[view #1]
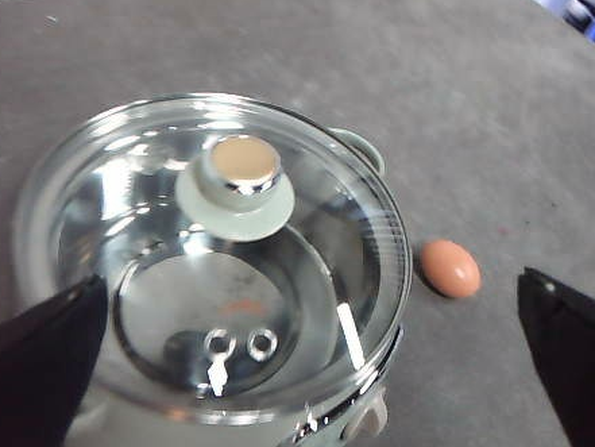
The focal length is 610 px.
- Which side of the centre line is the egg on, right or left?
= right
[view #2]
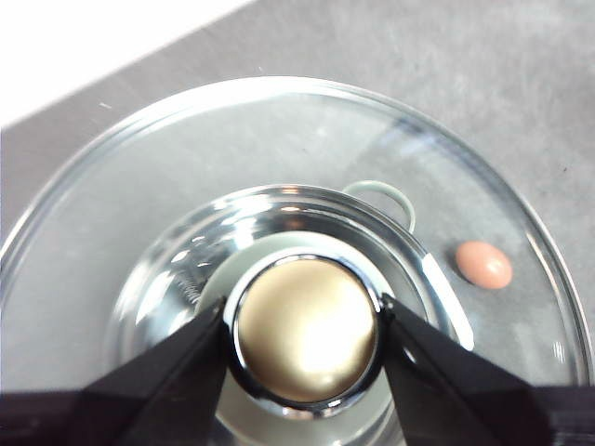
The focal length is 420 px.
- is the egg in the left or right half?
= right
